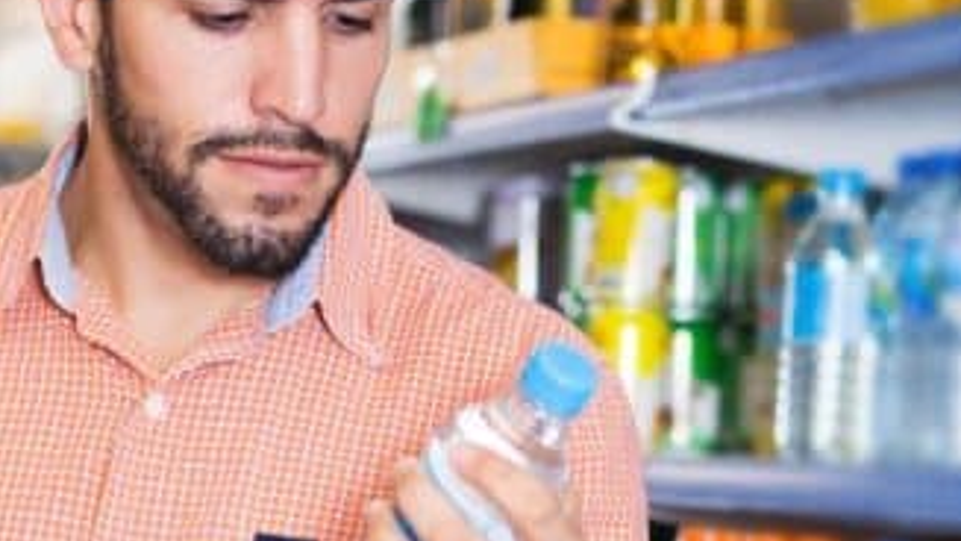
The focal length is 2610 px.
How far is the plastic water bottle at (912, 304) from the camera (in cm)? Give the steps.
Endpoints: (922, 154), (897, 459)
True size ≈ 29.8 cm
Size in pixels = √((922 − 897)² + (459 − 154)²) = 306 px
Depth = focal length × true size ÷ size in pixels = 2610 × 29.8 ÷ 306 = 254.2 cm
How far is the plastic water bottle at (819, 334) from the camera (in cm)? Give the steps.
Endpoints: (836, 170), (821, 463)
True size ≈ 30.2 cm
Size in pixels = √((836 − 821)² + (463 − 170)²) = 293 px
Depth = focal length × true size ÷ size in pixels = 2610 × 30.2 ÷ 293 = 269.0 cm
